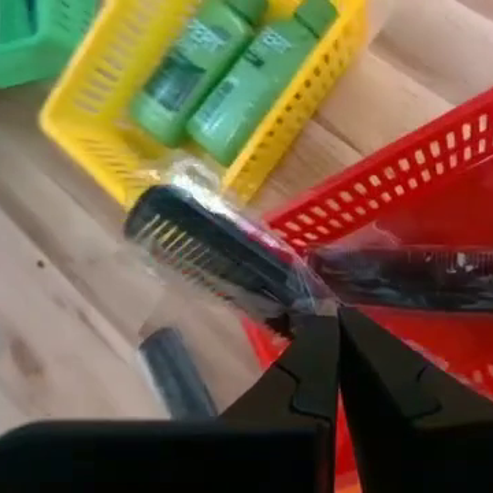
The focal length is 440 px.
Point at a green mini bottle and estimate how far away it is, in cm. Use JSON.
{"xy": [211, 45], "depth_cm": 23.4}
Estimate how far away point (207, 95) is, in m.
0.24
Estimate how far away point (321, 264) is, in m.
0.22
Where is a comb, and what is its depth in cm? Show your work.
Pixel: (470, 280)
Edges: (443, 309), (444, 249)
Apparent span = √((444 - 443)² + (309 - 249)²) = 60 px
Physical span ≈ 2.7 cm
Depth = focal length · physical span / apparent span = 440 · 2.7 / 60 = 19.8 cm
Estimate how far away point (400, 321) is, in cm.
22.0
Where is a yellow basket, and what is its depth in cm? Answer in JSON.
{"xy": [137, 26], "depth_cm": 23.7}
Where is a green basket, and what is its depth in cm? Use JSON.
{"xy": [4, 29], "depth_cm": 29.2}
